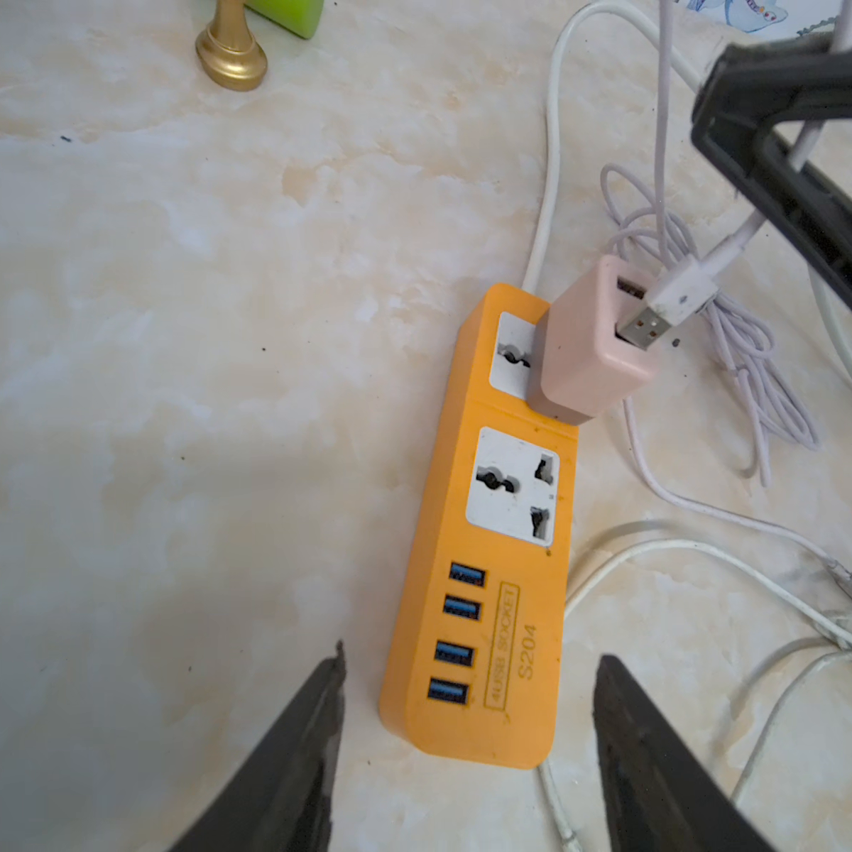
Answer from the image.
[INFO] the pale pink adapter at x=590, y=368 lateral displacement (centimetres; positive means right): 4
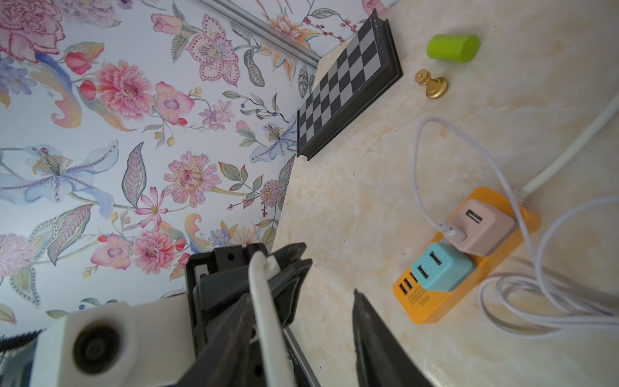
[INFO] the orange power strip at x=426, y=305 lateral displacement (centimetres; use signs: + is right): 14
